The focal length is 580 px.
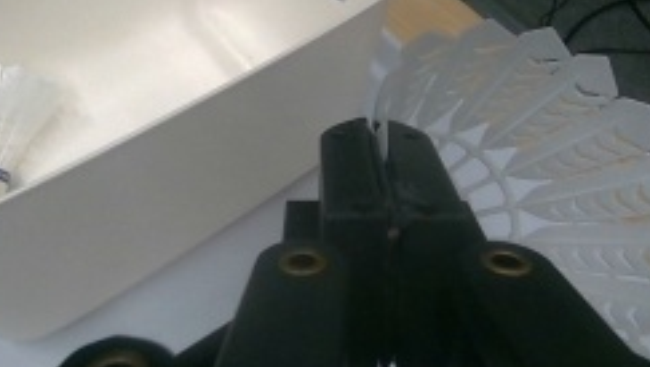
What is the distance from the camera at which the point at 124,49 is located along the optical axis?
15.78 inches

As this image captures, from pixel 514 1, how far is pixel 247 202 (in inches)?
51.59

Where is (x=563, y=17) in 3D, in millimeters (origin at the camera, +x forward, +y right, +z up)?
(1429, 592, 414)

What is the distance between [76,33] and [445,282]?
14.32 inches

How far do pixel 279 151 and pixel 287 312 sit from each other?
9.58 inches

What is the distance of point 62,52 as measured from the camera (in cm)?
37.7

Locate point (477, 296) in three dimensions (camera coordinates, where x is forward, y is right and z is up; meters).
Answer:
(0.068, 0.017, -0.013)

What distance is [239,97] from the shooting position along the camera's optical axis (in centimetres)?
23.4

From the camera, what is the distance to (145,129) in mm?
207

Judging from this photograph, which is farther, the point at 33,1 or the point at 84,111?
the point at 84,111

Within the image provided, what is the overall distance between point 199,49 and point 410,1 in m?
0.197

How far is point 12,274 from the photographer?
0.229 m

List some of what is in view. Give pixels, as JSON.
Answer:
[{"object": "shuttlecock", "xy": [536, 162]}]

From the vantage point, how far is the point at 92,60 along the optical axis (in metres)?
0.390

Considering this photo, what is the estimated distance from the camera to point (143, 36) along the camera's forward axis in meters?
0.406

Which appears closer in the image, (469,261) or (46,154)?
(469,261)

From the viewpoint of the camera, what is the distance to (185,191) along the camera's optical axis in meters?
0.268

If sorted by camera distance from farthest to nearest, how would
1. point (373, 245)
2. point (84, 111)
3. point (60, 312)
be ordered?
point (84, 111), point (60, 312), point (373, 245)
